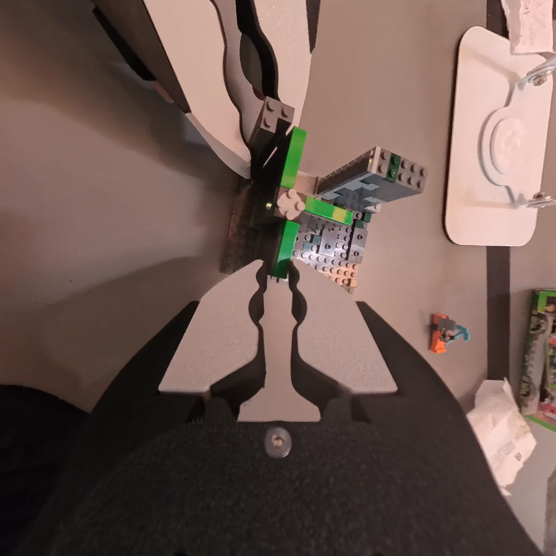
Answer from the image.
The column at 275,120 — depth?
0.120 m.
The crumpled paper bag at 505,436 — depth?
0.308 m.
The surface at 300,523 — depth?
0.039 m.
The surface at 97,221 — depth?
0.162 m.
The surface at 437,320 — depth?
0.268 m.
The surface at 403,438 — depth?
0.054 m.
